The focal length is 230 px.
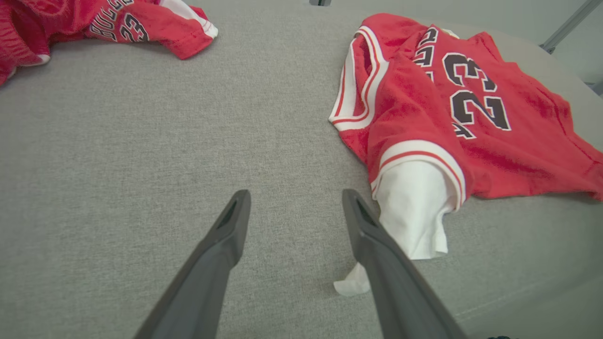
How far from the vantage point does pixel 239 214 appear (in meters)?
0.089

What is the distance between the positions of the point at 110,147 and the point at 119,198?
4.8 cm

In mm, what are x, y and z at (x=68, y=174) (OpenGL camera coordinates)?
(-178, 3, -167)

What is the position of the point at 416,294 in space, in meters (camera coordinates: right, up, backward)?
(0.029, -0.030, -0.058)

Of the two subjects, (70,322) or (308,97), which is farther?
(308,97)

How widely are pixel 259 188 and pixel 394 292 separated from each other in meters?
0.141

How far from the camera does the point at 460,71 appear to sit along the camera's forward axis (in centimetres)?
25.9

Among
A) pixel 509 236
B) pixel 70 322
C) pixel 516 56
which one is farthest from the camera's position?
pixel 516 56

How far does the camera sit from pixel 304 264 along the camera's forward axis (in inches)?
6.65

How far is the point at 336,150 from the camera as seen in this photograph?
0.709 feet

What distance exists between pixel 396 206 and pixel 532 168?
0.201 meters

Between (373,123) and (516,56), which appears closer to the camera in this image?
(373,123)

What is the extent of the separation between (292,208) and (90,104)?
8.07 inches

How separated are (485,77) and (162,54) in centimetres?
37.2

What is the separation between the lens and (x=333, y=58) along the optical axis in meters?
0.286

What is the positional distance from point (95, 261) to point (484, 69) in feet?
1.639

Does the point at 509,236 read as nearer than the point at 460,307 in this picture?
No

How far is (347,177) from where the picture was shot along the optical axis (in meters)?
0.206

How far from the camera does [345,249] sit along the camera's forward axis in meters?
0.179

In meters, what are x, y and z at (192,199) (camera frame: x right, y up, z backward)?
(-0.083, -0.016, -0.174)

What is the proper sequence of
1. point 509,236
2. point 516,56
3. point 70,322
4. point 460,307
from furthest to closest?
point 516,56
point 509,236
point 460,307
point 70,322

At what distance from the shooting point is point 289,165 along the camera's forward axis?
0.200m

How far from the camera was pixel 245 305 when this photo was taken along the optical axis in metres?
0.154
